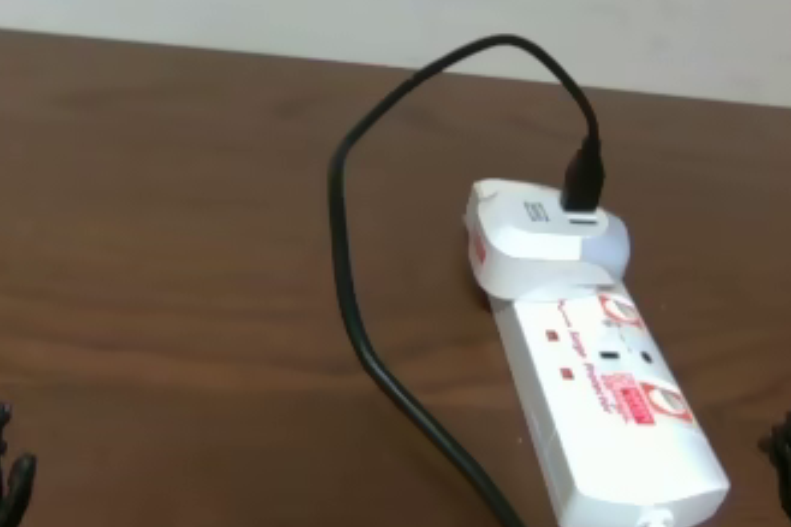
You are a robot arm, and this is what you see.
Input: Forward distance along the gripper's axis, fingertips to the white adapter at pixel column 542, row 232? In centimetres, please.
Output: roughly 22.7 centimetres
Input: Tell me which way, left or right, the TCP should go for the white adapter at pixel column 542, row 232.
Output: right
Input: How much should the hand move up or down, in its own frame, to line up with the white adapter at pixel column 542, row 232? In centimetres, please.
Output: 8.7 centimetres down
